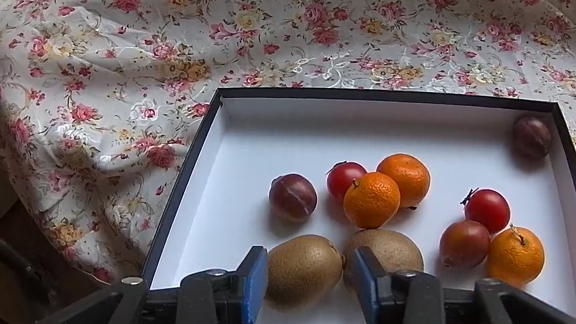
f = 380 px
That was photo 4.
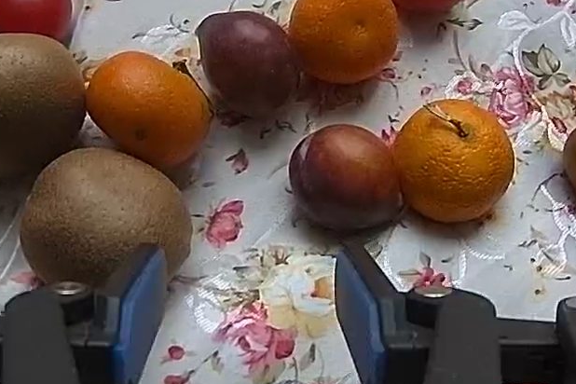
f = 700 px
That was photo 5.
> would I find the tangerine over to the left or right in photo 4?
right
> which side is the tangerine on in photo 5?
left
